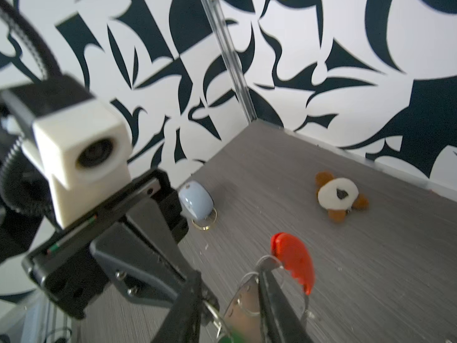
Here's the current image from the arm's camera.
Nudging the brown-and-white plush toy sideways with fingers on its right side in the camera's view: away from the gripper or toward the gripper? Toward the gripper.
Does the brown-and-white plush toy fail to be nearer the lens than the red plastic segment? Yes.
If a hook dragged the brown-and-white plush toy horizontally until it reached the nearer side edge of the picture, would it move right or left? Right.
